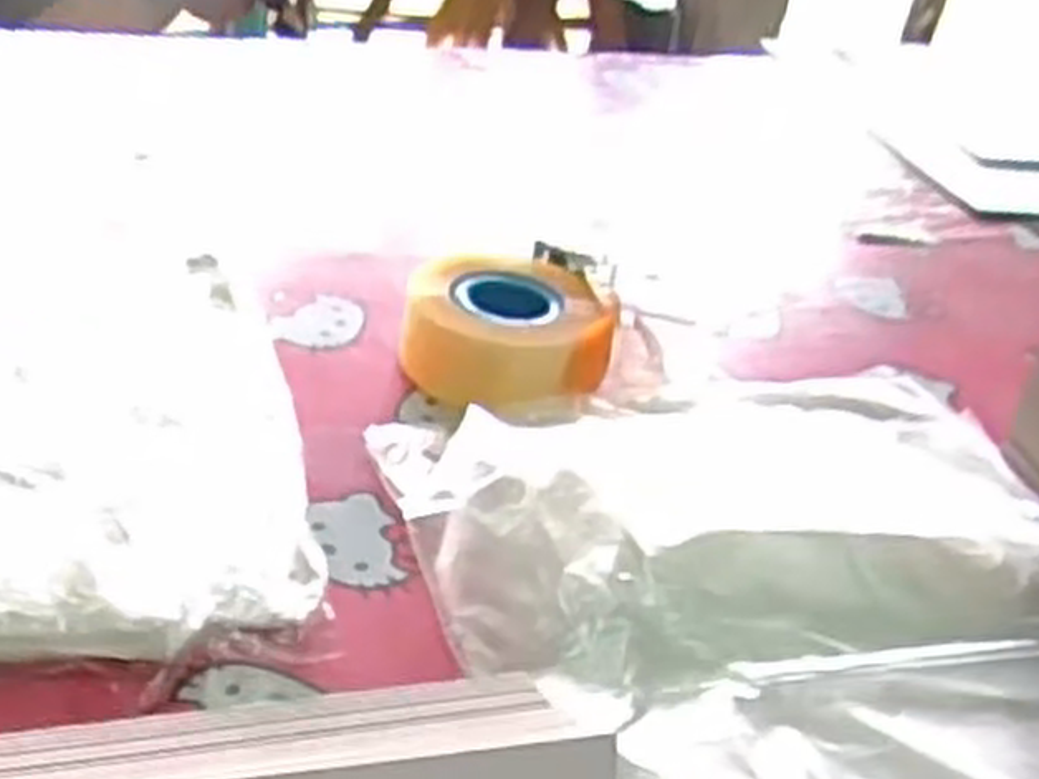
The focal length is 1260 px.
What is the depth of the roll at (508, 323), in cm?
81.5
